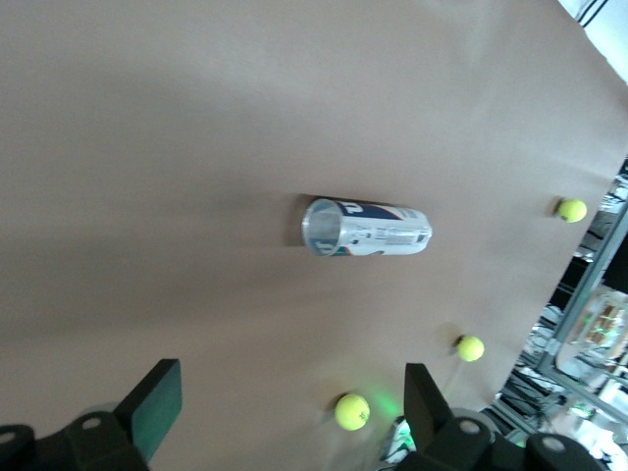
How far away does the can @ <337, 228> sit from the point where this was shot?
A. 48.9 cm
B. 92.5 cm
A. 48.9 cm
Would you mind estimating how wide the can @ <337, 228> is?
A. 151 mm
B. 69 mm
B. 69 mm
